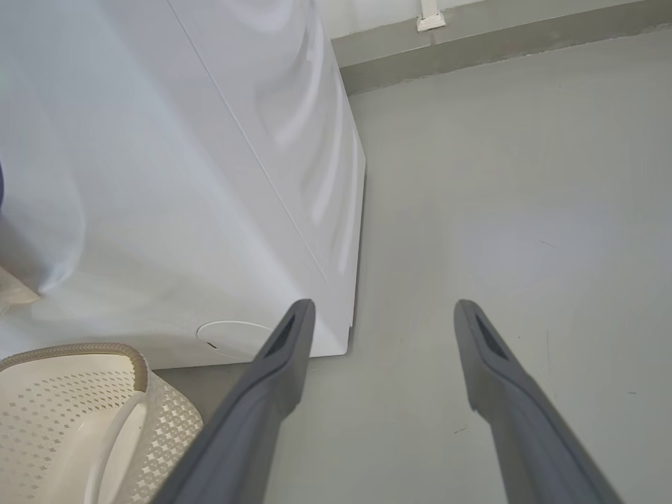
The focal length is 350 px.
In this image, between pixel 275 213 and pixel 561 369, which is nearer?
pixel 275 213

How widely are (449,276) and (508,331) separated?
0.102m

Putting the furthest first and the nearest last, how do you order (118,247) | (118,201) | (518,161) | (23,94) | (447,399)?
1. (518,161)
2. (447,399)
3. (118,247)
4. (118,201)
5. (23,94)

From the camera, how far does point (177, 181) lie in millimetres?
225

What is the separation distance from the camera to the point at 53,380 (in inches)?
17.74

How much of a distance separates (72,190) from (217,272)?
10.9 cm

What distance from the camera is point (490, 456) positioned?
12.28 inches

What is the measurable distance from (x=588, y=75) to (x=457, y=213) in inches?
16.06

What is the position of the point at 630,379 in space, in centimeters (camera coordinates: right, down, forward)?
(28.2, 12.3, 30.3)

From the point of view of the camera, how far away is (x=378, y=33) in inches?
33.70

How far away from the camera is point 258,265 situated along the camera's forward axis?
0.929 feet

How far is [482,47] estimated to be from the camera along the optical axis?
70.8 centimetres

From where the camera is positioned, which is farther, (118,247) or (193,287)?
(193,287)

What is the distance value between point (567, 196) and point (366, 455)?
41.8 cm

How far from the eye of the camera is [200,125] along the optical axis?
211mm

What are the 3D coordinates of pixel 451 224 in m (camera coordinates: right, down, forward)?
(0.168, -0.039, 0.498)

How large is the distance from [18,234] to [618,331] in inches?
22.38

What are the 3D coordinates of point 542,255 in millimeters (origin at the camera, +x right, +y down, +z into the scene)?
(259, 5, 414)

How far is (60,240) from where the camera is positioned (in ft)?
0.990

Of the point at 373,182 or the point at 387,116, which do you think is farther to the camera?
the point at 387,116

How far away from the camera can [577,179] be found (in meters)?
0.465

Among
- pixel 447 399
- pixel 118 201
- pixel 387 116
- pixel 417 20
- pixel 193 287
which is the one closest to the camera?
pixel 118 201

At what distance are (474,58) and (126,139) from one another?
0.753 m
